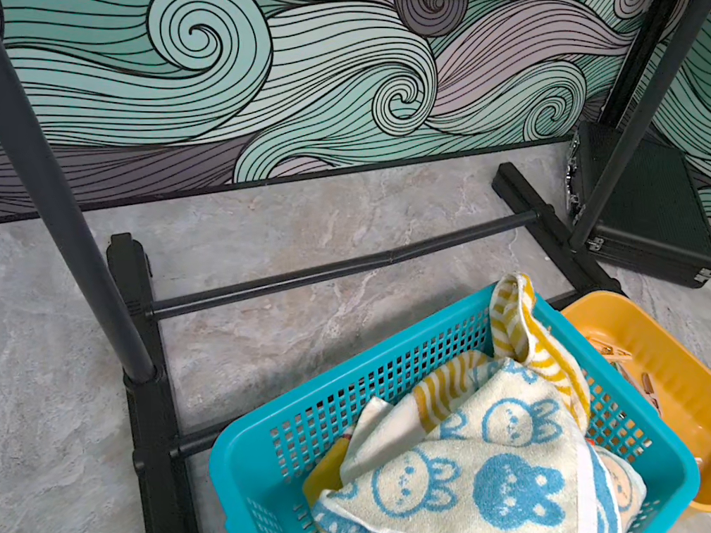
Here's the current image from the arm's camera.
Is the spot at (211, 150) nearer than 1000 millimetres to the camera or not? yes
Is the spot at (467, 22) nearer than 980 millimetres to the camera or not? yes
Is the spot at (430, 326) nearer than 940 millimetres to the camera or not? yes
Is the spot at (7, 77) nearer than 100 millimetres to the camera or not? no
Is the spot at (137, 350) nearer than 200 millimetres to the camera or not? no
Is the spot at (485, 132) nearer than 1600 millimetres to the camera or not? yes
